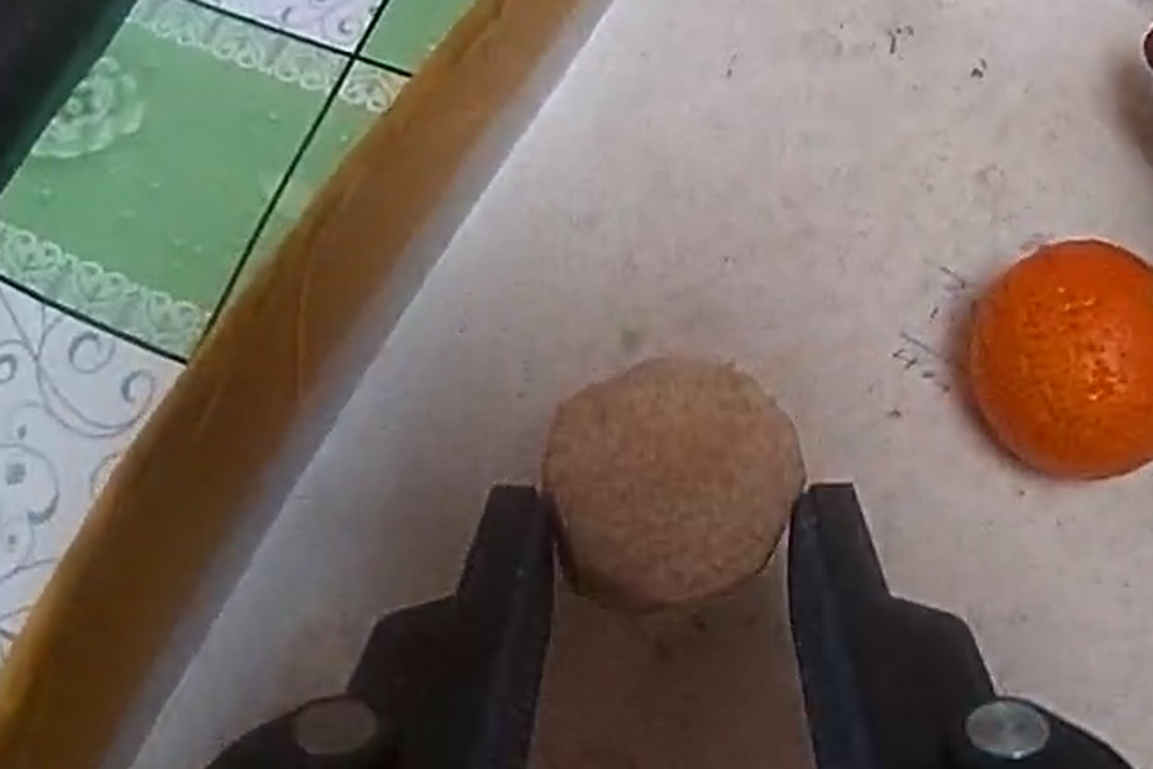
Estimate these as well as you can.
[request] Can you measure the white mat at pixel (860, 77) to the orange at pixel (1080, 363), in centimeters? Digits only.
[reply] 7.3
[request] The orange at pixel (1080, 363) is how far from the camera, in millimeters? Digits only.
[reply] 141
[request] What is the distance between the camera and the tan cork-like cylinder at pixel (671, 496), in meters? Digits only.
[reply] 0.115
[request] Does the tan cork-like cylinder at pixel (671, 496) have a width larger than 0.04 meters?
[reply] no
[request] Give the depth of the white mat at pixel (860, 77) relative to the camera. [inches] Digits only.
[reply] 7.6
